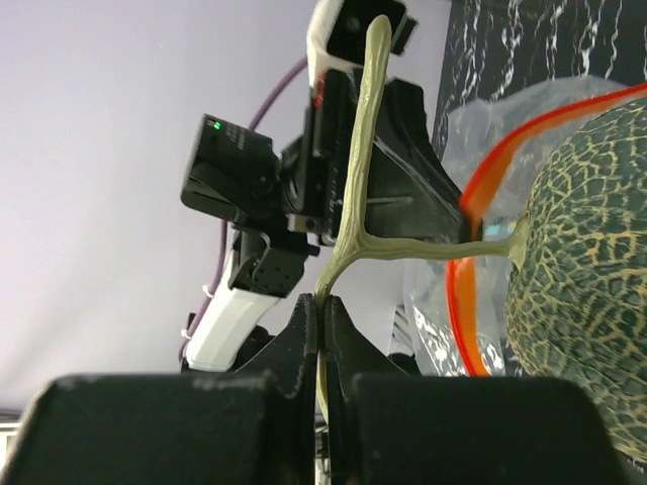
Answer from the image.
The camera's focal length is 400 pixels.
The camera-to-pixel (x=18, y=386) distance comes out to 868 millimetres.
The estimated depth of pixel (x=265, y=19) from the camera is 802 millimetres.
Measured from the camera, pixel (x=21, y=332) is 847 millimetres away.
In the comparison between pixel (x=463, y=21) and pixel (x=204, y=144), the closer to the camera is pixel (x=204, y=144).
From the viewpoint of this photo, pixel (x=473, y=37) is 731 millimetres away.
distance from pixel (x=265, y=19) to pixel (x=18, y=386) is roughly 957 millimetres
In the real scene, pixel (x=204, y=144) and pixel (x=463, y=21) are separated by 715 millimetres, point to point.
